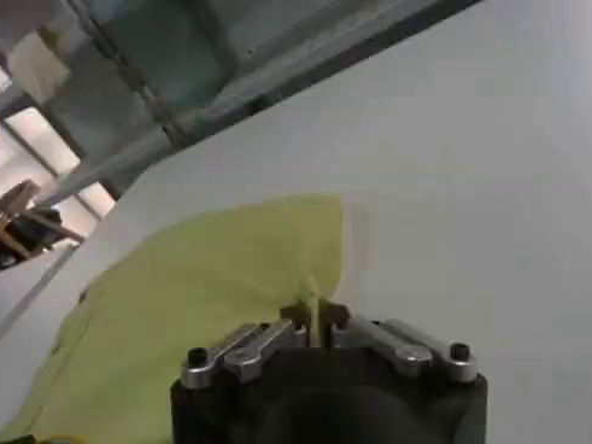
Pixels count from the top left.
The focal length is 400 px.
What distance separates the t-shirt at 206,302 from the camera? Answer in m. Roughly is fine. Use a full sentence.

The t-shirt at 206,302 lies at roughly 0.28 m from the camera.

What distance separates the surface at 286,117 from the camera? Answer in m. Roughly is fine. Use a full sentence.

The surface at 286,117 lies at roughly 0.52 m from the camera.

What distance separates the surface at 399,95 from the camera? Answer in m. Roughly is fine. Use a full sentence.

The surface at 399,95 lies at roughly 0.38 m from the camera.

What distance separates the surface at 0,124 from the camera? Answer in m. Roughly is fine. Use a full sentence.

The surface at 0,124 lies at roughly 2.25 m from the camera.

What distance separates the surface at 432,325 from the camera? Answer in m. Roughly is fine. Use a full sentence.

The surface at 432,325 lies at roughly 0.18 m from the camera.

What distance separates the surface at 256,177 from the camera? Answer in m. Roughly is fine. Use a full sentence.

The surface at 256,177 lies at roughly 0.43 m from the camera.

